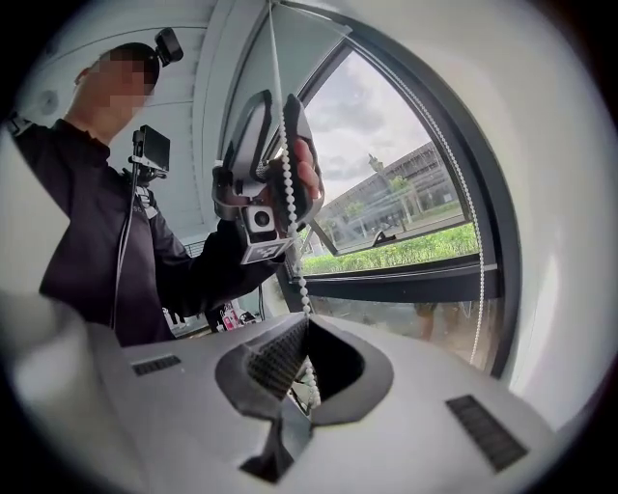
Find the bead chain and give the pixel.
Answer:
[289, 190]

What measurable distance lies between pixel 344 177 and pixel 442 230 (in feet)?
1.635

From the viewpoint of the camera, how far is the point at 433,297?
276mm

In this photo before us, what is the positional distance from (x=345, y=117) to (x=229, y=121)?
1103mm

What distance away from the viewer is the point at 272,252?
0.190 m

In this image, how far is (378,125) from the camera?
423mm

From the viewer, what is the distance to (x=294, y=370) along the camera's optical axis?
82mm

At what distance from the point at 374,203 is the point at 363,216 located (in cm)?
9.6

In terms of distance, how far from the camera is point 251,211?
14.6 cm

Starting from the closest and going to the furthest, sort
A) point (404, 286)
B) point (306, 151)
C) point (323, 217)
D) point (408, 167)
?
point (306, 151)
point (404, 286)
point (408, 167)
point (323, 217)

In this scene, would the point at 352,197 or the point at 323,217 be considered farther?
the point at 323,217

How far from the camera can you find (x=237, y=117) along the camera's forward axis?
32.44 inches

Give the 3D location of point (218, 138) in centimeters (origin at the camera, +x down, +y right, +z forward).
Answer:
(-106.4, -90.9, 112.7)

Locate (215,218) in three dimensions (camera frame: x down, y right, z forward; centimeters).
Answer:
(-57.6, -205.7, 285.4)

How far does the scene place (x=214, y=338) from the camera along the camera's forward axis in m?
0.062

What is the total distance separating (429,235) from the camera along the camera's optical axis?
53.3 cm

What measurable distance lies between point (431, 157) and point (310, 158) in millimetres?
561

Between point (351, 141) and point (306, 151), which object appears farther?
point (351, 141)
